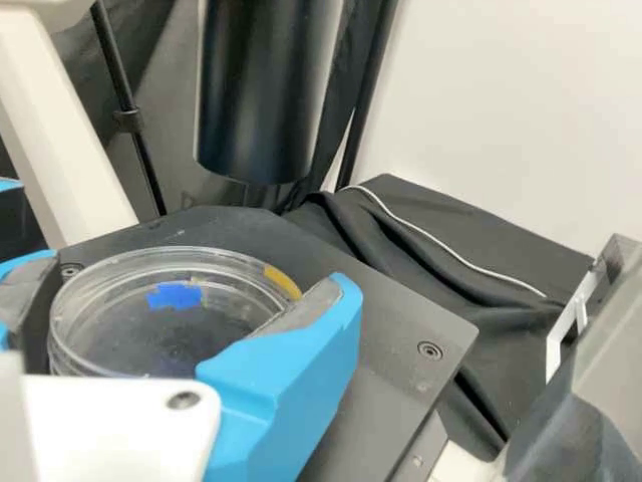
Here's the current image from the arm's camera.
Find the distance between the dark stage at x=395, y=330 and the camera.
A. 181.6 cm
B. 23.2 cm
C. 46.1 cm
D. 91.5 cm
B. 23.2 cm
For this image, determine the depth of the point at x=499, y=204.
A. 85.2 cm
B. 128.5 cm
A. 85.2 cm
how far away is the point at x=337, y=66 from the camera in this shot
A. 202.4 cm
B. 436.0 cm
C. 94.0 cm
C. 94.0 cm
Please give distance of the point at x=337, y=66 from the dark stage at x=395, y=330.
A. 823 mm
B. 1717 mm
A. 823 mm
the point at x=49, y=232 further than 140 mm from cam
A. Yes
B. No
A. Yes
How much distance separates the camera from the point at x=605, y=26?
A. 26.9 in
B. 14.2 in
A. 26.9 in
